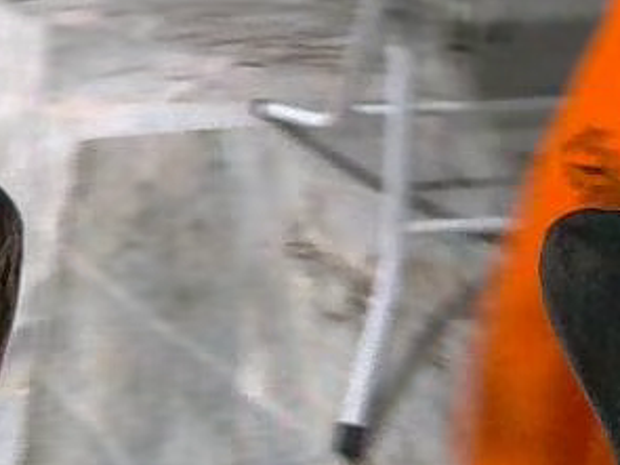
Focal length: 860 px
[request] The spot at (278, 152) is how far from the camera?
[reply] ~119.1 cm
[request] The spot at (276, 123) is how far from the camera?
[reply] ~123.3 cm
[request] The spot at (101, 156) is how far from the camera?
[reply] ~116.4 cm
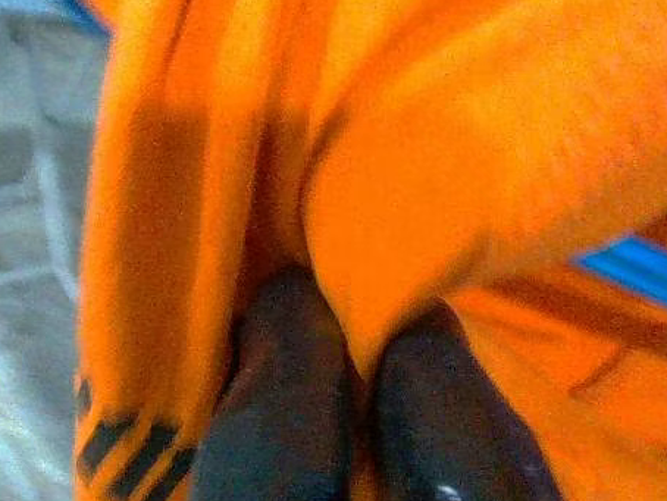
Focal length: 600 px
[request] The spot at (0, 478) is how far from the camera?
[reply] ~78.8 cm
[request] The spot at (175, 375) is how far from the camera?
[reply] ~7.7 cm
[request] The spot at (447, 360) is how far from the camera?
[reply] ~6.4 cm
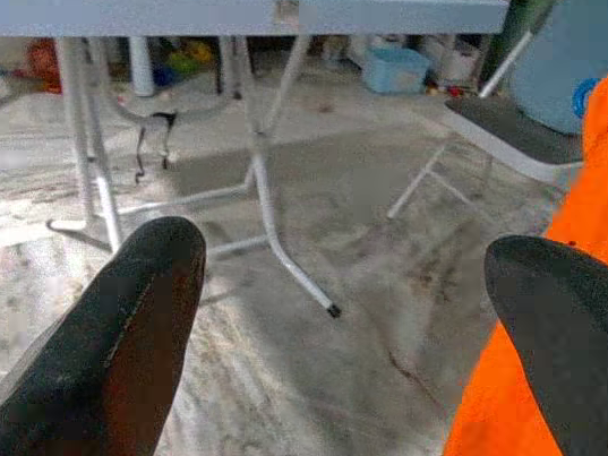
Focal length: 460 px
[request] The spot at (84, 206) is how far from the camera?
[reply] ~95.5 cm
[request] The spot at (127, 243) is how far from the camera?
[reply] ~8.4 cm
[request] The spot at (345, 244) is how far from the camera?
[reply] ~124.5 cm
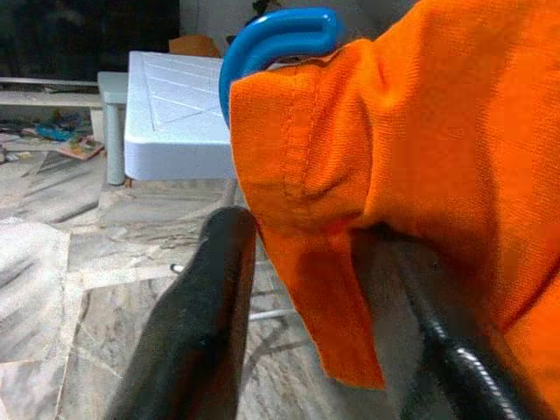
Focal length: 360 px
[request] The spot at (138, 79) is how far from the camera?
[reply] ~62.4 cm
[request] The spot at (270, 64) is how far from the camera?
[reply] ~8.9 cm
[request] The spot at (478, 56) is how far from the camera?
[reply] ~7.5 cm
